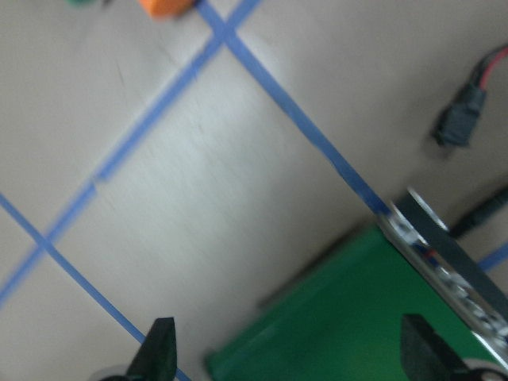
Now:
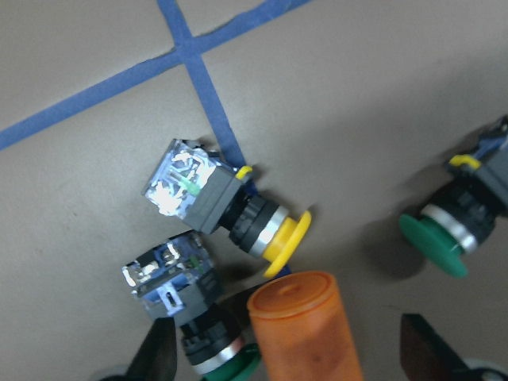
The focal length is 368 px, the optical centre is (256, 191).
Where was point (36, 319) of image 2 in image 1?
out of view
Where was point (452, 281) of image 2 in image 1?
out of view
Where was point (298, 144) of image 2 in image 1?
out of view
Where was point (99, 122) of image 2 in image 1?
out of view
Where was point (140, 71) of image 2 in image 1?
out of view
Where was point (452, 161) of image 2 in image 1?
out of view
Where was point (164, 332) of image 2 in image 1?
on the gripper
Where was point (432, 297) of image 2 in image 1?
out of view
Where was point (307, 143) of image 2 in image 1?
out of view
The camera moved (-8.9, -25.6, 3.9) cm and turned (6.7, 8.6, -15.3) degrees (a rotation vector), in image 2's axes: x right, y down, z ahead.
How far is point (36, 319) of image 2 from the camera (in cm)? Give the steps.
Match in image 1: out of view, so can't triangulate
Depth: about 22.4 cm
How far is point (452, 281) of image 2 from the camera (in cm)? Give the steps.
Match in image 1: out of view, so can't triangulate
Depth: about 19.9 cm
